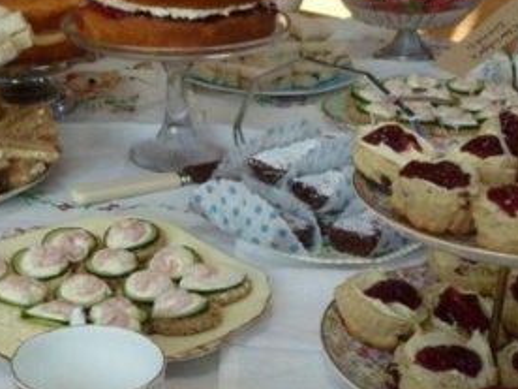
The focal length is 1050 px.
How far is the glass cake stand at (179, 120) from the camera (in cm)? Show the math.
Edge pixels: (65, 27), (284, 27)
True size ≈ 31.6 cm
Size in the image = 284 − 65 = 219 px
Depth = focal length × true size / size in the image = 1050 × 31.6 / 219 = 151.5 cm
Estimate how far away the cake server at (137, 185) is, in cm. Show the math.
Edge pixels: (69, 200), (217, 169)
True size ≈ 20.3 cm
Size in the image = √((217 − 69)² + (200 − 169)²) = 151 px
Depth = focal length × true size / size in the image = 1050 × 20.3 / 151 = 141.2 cm
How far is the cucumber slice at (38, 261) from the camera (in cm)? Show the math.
Edge pixels: (14, 257), (68, 268)
True size ≈ 5.9 cm
Size in the image = √((68 − 14)² + (268 − 257)²) = 55 px
Depth = focal length × true size / size in the image = 1050 × 5.9 / 55 = 112.6 cm
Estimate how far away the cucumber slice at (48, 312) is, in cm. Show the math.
Edge pixels: (21, 315), (82, 313)
True size ≈ 6.2 cm
Size in the image = √((82 − 21)² + (315 − 313)²) = 61 px
Depth = focal length × true size / size in the image = 1050 × 6.2 / 61 = 106.7 cm
